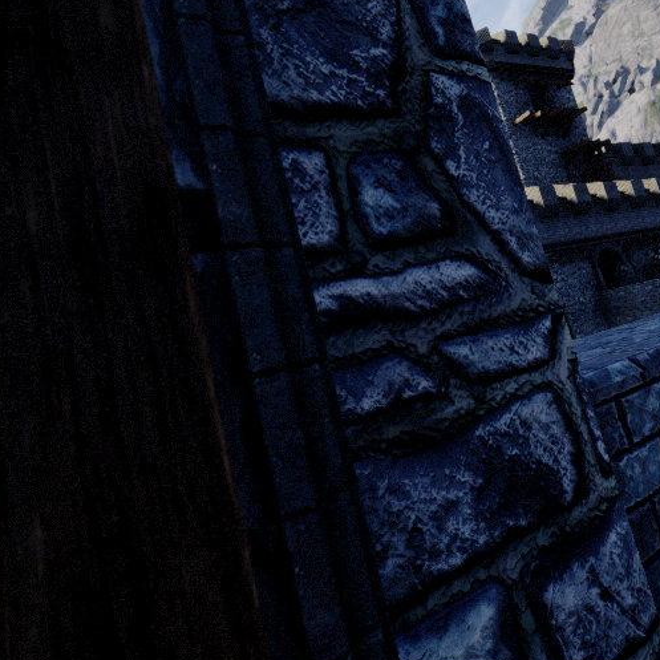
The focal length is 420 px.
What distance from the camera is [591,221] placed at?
2621 cm

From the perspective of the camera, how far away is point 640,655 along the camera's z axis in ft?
4.47

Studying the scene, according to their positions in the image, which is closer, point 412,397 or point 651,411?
point 412,397

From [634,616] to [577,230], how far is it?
1133 inches

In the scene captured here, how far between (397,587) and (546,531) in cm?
51

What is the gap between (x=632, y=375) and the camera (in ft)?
5.67

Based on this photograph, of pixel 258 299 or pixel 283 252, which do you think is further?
pixel 283 252

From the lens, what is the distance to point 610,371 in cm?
173

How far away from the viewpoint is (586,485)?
1.38 m

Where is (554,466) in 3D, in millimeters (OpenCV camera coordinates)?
(681, 411, 1338)

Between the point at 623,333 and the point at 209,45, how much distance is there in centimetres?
293

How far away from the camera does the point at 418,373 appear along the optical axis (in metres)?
1.19

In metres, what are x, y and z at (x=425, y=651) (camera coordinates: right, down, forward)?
(0.23, 0.76, 1.09)

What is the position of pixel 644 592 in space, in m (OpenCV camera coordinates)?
(1.00, 0.83, 1.43)

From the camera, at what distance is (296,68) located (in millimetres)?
1174

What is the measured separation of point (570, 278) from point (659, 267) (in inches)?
250

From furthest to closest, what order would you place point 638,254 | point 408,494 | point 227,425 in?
point 638,254 > point 408,494 > point 227,425

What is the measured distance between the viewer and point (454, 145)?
1.38 metres

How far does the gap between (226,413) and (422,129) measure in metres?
1.16

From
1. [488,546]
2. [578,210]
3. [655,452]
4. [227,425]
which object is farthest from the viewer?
[578,210]

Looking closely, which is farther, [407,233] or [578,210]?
[578,210]

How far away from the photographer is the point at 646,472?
5.47ft

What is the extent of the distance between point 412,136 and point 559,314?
79 cm
